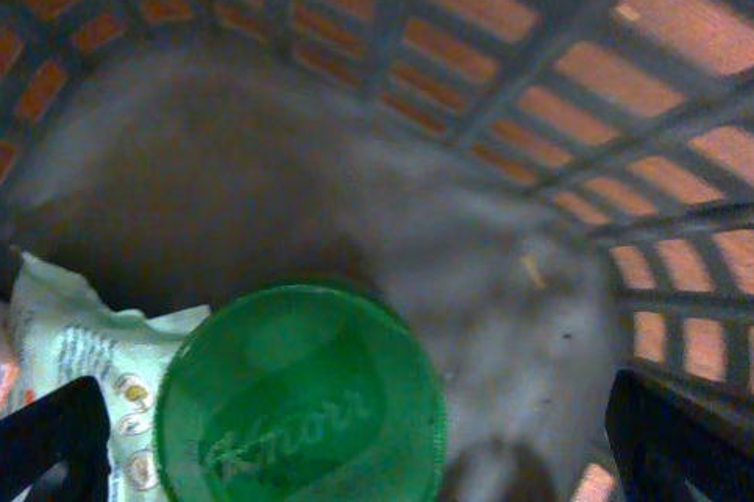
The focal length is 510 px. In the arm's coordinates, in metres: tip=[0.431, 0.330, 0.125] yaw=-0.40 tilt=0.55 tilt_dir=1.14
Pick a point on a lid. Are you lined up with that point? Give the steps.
Lid: at (302, 413)
Spot straight below the gripper: (352, 379)
Offset right in the picture ≈ -0.011 m
Offset up in the picture ≈ -0.008 m
Picture right, in the arm's axes = (cos(yaw), sin(yaw)) = (cos(-0.40), sin(-0.40)) = (0.921, -0.389)
Picture up, in the arm's axes = (-sin(yaw), cos(yaw)) = (0.389, 0.921)
Move = offset right × picture right + offset up × picture up = -0.011 × (0.921, -0.389) + (-0.008) × (0.389, 0.921) = (-0.013, -0.003) m
New position = tip + move = (0.431, 0.330) + (-0.013, -0.003) = (0.418, 0.327) m
Length of the move = √((-0.013)² + (-0.003)²) = 0.013 m
Lined up (within 0.02 m)? 0.013 < 0.02, so yes
